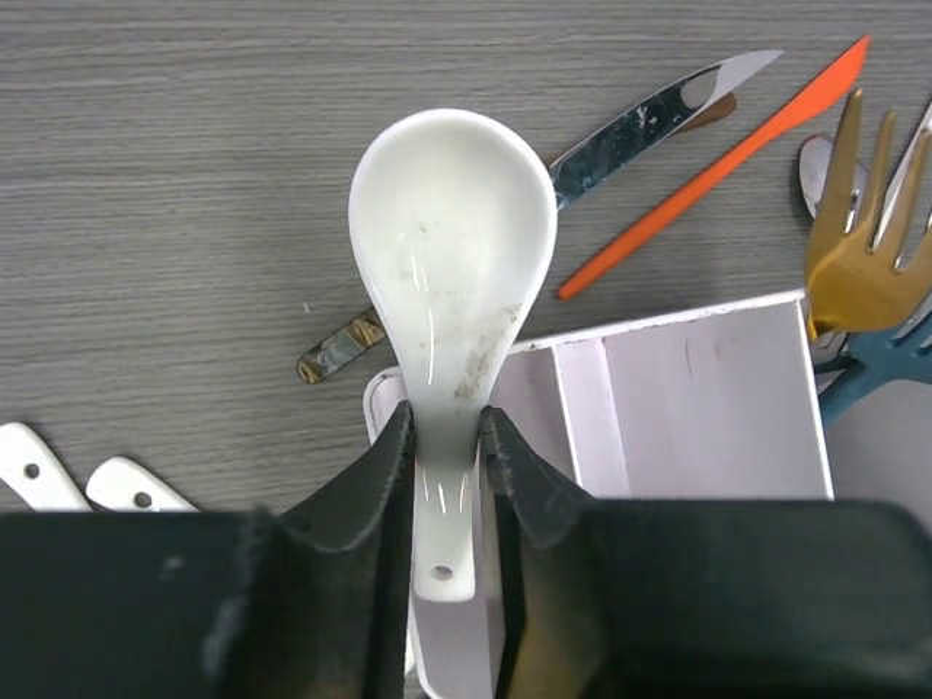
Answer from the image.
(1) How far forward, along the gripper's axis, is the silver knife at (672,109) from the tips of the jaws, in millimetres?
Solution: 140 millimetres.
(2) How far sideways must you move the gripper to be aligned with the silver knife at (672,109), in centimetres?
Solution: Right by 8.7 centimetres.
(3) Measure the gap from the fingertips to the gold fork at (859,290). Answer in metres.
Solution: 0.094 metres.
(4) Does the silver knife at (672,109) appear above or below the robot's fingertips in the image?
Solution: Above.
